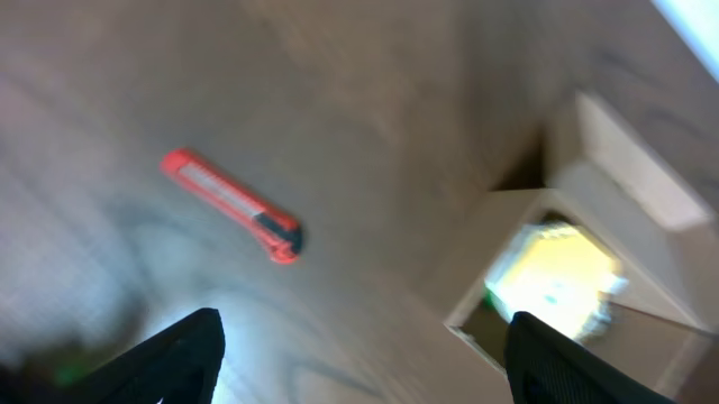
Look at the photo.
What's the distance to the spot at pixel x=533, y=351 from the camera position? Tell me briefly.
Roughly 3.2 inches from the viewpoint.
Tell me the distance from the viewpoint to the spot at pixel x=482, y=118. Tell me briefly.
Around 15.0 inches.
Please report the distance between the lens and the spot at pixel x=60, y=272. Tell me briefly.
That's 12.6 inches.
